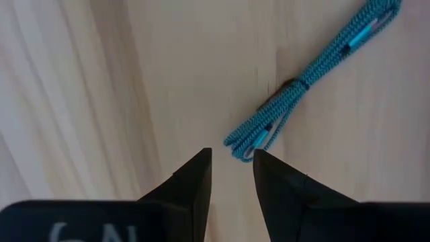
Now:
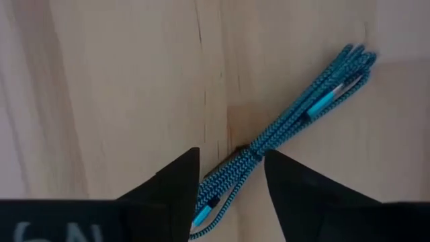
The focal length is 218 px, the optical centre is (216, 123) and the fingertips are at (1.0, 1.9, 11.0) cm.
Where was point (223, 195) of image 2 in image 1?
[276, 122]
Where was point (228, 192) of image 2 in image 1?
[280, 119]
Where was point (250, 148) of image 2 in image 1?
[300, 79]
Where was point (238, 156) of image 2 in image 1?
[289, 87]
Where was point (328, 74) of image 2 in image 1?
[369, 8]
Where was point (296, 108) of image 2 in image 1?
[340, 40]
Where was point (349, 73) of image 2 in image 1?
[382, 10]
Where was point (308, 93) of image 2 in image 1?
[352, 26]
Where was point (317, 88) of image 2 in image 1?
[359, 21]
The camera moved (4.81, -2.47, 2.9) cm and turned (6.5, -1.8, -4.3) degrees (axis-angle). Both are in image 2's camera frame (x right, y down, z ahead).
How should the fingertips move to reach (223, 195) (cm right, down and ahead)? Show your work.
Same point in image 1: (276, 122)
Lens distortion: small
Without the rotation = (276, 122) rotated by (-6.5, 1.8, 4.3) degrees = (283, 152)
Shift in x = 283 - 223 = 60 px
Pixels from centre = 283 - 216 = 67 px
Depth = (focal length * move right - pixels from centre * move ahead) / shift = (218 * 4.81 - 67 * 2.9) / 60 = (1048.58 - 194.3) / 60 = 854.28 / 60 = 14.2 cm
Right of the camera = (x - centre x) * depth / focal length = (223 - 216) * 14.2 / 218 = 0.5 cm
Down from the camera = (y - centre y) * depth / focal length = (195 - 123) * 14.2 / 218 = 4.7 cm
From the fingertips = (right, down, depth) - fingertips = (0.5, 4.7, 14.2) - (1.0, 1.9, 11.0) = (-0.5, 2.8, 3.2) cm
Between the fingers? no
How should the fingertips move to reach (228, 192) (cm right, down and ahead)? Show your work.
Same point in image 1: (280, 119)
Lens distortion: small
Without the rotation = (280, 119) rotated by (-6.5, 1.8, 4.3) degrees = (287, 149)
Shift in x = 287 - 228 = 59 px
Pixels from centre = 287 - 216 = 71 px
Depth = (focal length * move right - pixels from centre * move ahead) / shift = (218 * 4.81 - 71 * 2.9) / 59 = (1048.58 - 205.9) / 59 = 842.68 / 59 = 14.3 cm
Right of the camera = (x - centre x) * depth / focal length = (228 - 216) * 14.3 / 218 = 0.8 cm
Down from the camera = (y - centre y) * depth / focal length = (192 - 123) * 14.3 / 218 = 4.5 cm
From the fingertips = (right, down, depth) - fingertips = (0.8, 4.5, 14.3) - (1.0, 1.9, 11.0) = (-0.2, 2.6, 3.3) cm
Between the fingers? no
